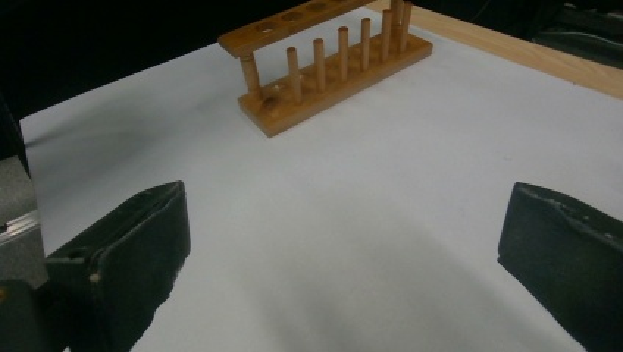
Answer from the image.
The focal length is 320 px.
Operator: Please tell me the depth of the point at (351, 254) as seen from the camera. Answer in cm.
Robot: about 23.2 centimetres
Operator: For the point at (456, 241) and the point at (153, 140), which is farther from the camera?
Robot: the point at (153, 140)
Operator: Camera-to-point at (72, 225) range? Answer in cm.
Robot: about 27.2 centimetres
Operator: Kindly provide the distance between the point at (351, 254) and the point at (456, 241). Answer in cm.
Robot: about 7.6 centimetres
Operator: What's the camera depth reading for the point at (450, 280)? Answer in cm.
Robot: about 21.1 centimetres
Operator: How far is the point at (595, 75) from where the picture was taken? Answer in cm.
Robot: about 37.4 centimetres
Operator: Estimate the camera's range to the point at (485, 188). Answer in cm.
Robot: about 25.8 centimetres
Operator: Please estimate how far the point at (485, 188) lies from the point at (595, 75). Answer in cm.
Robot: about 25.9 centimetres
